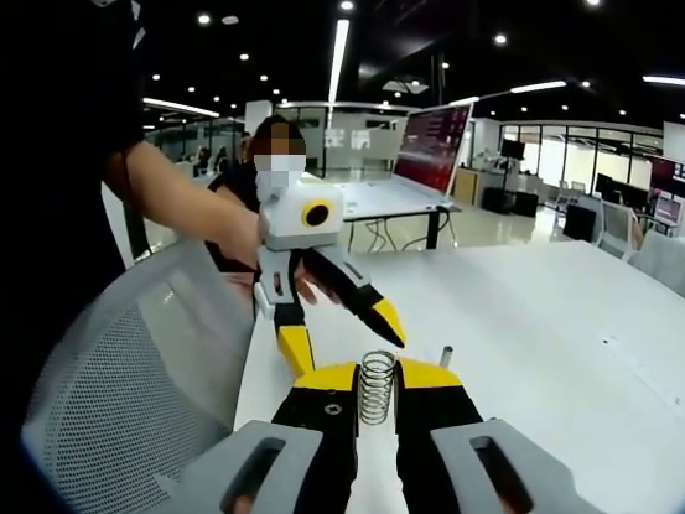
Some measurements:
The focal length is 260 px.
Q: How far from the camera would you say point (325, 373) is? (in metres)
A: Roughly 0.097 m.
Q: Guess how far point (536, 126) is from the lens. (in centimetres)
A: I'd say 418.4 cm.
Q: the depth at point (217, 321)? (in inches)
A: Estimated at 13.1 in.
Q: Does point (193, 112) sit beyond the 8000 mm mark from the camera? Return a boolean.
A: False
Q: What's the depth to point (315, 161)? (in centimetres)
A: 539.0 cm from the camera.
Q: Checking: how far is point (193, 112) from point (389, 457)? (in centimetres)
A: Roughly 653.1 cm in a straight line.
